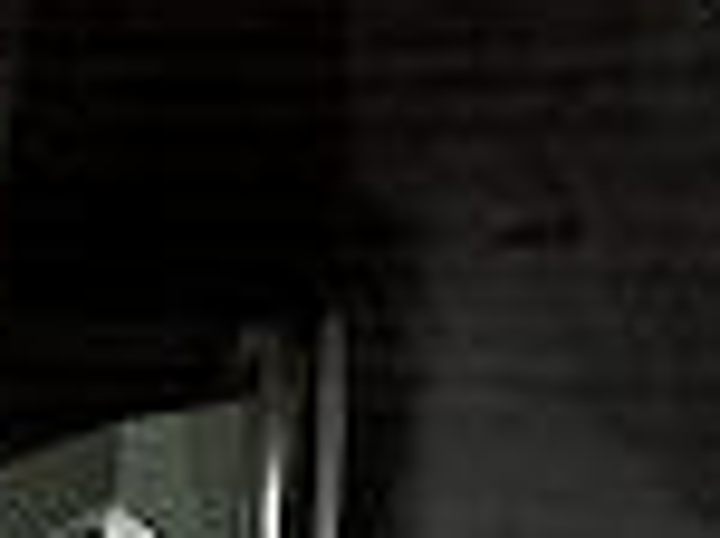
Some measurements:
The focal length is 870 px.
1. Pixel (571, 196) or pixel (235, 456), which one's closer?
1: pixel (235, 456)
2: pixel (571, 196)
1: pixel (235, 456)
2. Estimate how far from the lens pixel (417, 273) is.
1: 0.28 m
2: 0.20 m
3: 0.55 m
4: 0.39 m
4: 0.39 m
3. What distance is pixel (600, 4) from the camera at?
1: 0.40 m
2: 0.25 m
1: 0.40 m
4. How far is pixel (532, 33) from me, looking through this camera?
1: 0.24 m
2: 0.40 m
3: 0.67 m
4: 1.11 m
2: 0.40 m
